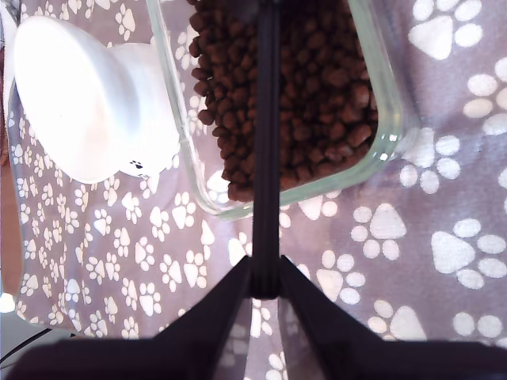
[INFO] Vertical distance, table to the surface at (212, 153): 0.0 cm
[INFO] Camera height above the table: 18.8 cm
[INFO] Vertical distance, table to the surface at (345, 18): 4.4 cm
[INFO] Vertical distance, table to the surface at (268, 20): 7.0 cm
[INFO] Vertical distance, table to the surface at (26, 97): 7.6 cm
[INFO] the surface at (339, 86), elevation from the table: 4.7 cm
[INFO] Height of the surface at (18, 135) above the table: 0.0 cm
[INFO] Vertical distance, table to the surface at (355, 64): 4.6 cm
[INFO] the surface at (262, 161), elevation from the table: 9.2 cm
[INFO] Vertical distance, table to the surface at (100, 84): 6.8 cm
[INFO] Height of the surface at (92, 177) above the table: 5.2 cm
